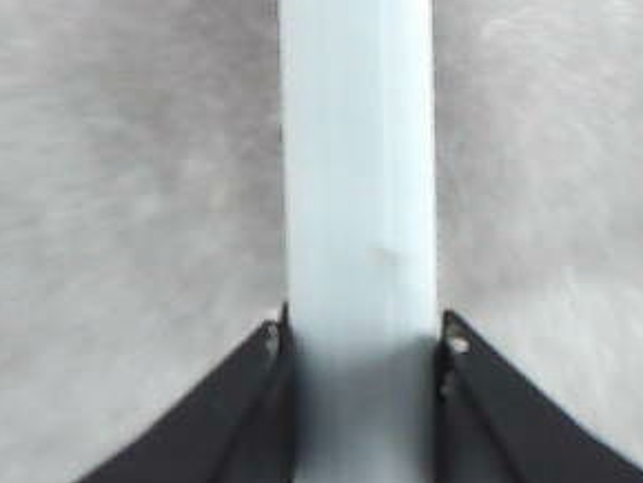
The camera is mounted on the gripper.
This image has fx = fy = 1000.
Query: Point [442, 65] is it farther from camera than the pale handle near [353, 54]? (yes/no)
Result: Yes
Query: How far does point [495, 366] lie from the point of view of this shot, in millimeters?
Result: 114 millimeters
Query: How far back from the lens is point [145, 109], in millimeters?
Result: 224 millimeters
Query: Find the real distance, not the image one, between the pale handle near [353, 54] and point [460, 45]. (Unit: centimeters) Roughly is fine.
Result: 12 centimeters
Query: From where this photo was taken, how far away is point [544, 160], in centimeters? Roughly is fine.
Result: 23 centimeters
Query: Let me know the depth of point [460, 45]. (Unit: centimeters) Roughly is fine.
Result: 23 centimeters
